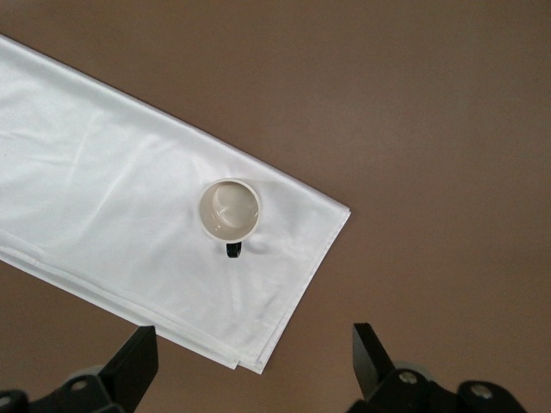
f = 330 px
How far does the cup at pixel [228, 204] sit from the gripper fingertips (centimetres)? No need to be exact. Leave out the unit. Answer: 42
